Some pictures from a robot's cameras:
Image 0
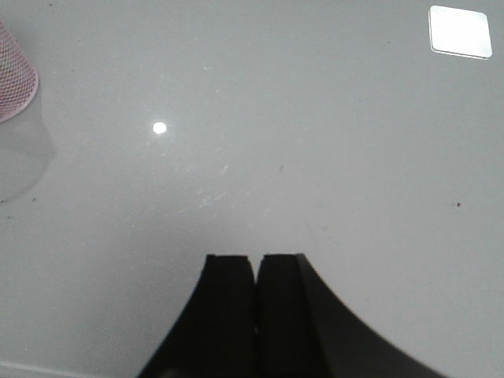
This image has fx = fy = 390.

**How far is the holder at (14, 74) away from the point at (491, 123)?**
Around 17 inches.

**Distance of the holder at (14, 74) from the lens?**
The depth is 13 inches.

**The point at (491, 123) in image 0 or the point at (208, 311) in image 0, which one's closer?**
I'd say the point at (208, 311) in image 0.

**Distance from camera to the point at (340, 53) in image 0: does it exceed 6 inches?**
Yep.

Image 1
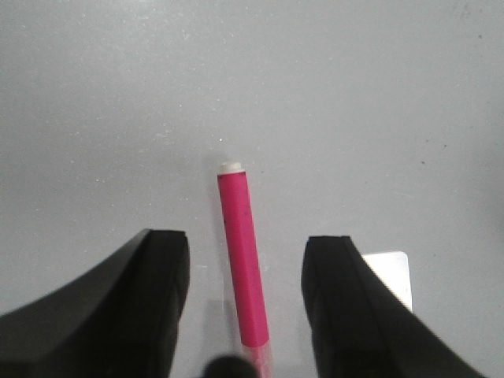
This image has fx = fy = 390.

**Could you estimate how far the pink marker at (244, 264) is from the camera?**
That's 8 inches.

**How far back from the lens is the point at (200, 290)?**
Estimated at 9 inches.

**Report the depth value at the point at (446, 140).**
That's 9 inches.

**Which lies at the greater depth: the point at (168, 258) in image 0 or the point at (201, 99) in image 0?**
Farther: the point at (201, 99) in image 0

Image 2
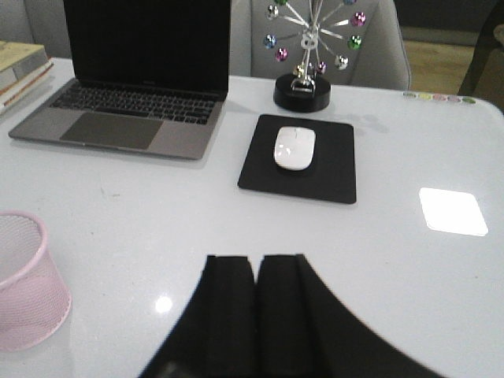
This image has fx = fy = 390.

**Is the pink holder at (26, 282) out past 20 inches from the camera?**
Nope.

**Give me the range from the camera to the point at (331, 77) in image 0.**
It's about 15 inches away.

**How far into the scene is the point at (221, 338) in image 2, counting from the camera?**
About 3 inches.

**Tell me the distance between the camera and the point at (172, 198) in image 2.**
Looks like 17 inches.

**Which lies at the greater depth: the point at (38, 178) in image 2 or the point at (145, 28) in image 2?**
The point at (145, 28) in image 2 is further away.

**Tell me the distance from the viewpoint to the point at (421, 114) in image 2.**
Estimated at 24 inches.

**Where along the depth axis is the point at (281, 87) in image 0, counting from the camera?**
Estimated at 14 inches.

